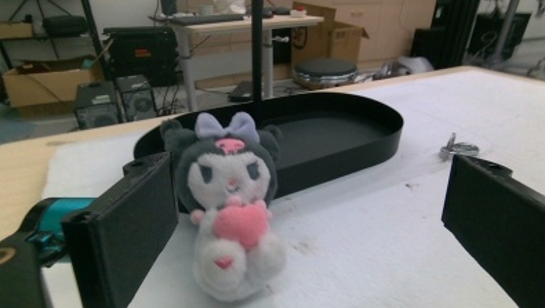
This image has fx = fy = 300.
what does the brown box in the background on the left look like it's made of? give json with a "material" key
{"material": "cardboard"}
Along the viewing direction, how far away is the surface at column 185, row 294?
The camera is separated from the surface at column 185, row 294 by 17.6 centimetres.
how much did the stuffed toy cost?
i can't tell its price from the photo.
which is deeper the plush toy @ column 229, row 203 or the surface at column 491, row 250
For the plush toy @ column 229, row 203 versus the surface at column 491, row 250, the deeper object is the plush toy @ column 229, row 203.
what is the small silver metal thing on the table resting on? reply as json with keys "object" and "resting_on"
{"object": "small silver metal thing", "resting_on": "white table surface"}
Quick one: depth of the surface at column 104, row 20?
From the lens, the surface at column 104, row 20 is about 257.9 centimetres away.
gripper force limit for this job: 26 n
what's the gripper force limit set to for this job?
the gripper force limit is 26 n.
